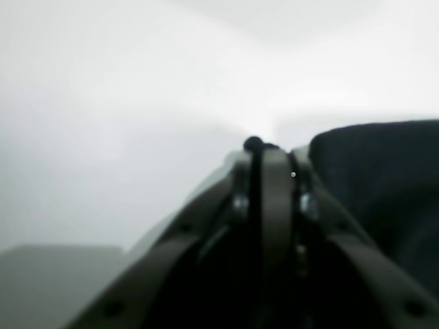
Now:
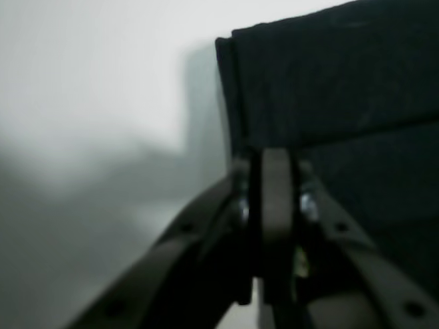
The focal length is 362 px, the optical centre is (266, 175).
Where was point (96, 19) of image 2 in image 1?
out of view
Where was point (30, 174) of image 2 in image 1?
out of view
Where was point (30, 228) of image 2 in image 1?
out of view
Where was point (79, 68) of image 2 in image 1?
out of view
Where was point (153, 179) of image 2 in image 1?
out of view
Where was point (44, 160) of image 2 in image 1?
out of view
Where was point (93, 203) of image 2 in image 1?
out of view
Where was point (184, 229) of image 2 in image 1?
on the gripper
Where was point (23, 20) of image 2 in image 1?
out of view
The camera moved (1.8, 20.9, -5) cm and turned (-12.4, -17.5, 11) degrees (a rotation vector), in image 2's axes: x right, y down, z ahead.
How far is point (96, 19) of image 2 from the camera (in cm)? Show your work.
Same point in image 1: out of view, so can't triangulate
Depth ≈ 22.2 cm
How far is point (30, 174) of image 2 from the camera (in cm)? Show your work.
Same point in image 1: out of view, so can't triangulate
Depth ≈ 24.2 cm
